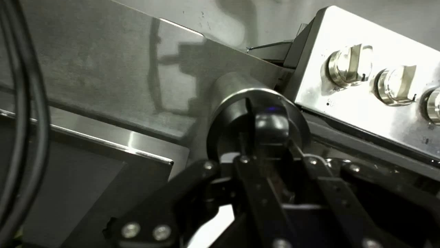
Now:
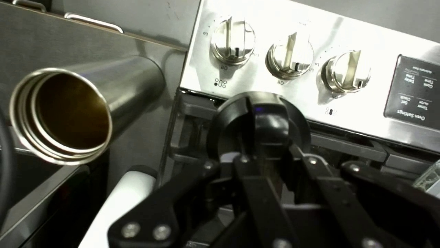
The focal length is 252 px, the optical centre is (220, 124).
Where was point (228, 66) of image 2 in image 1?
[341, 88]
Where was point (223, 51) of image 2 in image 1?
[344, 74]
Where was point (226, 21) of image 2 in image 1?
[351, 46]
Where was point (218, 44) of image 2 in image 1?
[340, 67]
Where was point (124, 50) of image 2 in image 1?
[224, 60]
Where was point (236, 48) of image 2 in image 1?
[363, 74]
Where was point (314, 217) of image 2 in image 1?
on the gripper
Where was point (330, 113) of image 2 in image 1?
[426, 143]
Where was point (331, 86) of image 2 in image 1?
[430, 117]
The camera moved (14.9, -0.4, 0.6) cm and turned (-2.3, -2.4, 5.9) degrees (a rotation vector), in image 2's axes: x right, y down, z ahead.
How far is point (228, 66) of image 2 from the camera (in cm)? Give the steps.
In image 1: (341, 88)
Lens distortion: small
Without the rotation = (341, 88) rotated by (2.3, 2.4, -5.9) degrees = (350, 64)
Parallax in x = 350 - 228 = 122 px
Pixels from centre = 350 - 220 = 130 px
Depth = (focal length * move right - pixels from centre * move ahead) / parallax = (252 * 14.9 - 130 * 0.6) / 122 = (3754.8 - 78) / 122 = 3676.8 / 122 = 30.1 cm
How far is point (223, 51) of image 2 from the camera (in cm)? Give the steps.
In image 1: (344, 74)
Lens distortion: small
Without the rotation = (344, 74) rotated by (2.3, 2.4, -5.9) degrees = (352, 49)
Parallax in x = 352 - 223 = 129 px
Pixels from centre = 352 - 220 = 132 px
Depth = (focal length * move right - pixels from centre * move ahead) / parallax = (252 * 14.9 - 132 * 0.6) / 129 = (3754.8 - 79.2) / 129 = 3675.6 / 129 = 28.5 cm
